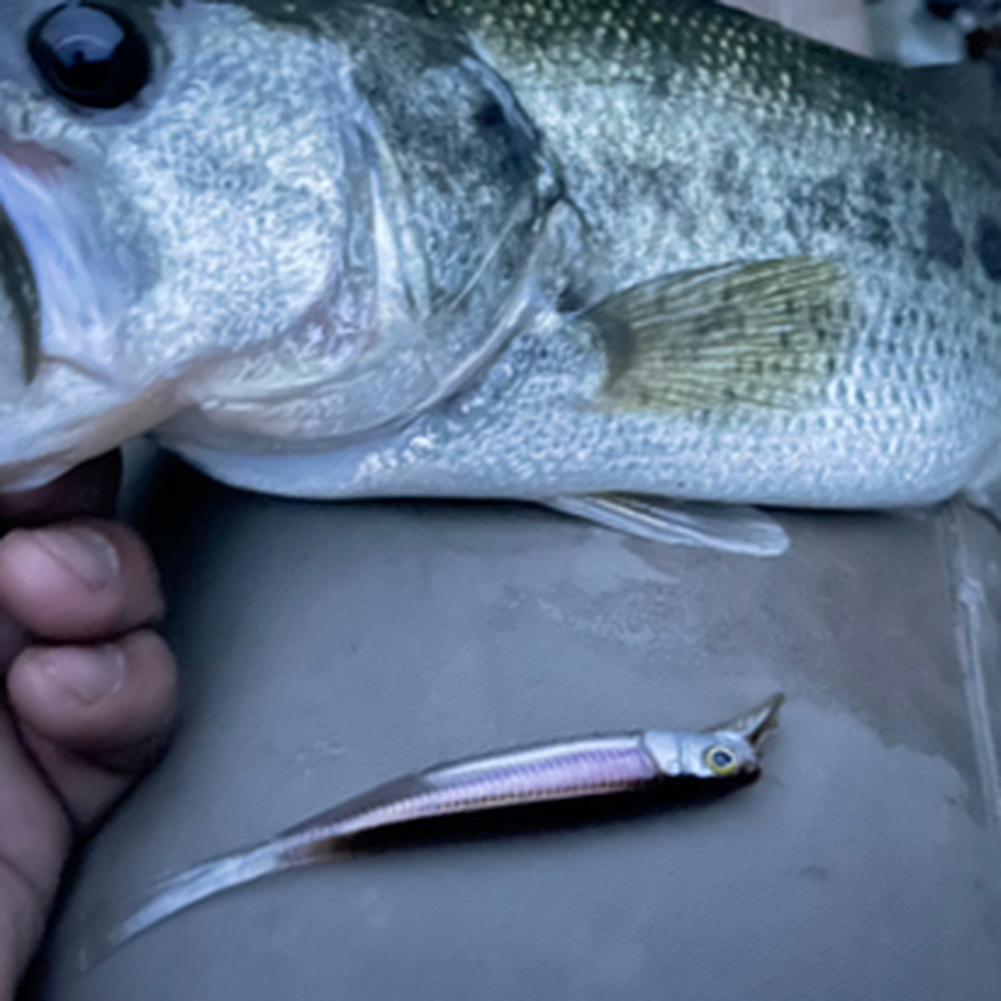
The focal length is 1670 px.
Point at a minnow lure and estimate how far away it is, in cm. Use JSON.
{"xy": [460, 799], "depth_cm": 27.0}
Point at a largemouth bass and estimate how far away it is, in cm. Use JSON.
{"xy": [432, 246], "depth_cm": 27.4}
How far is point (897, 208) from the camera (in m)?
0.320
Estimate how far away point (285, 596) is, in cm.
30.1
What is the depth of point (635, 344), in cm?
29.3
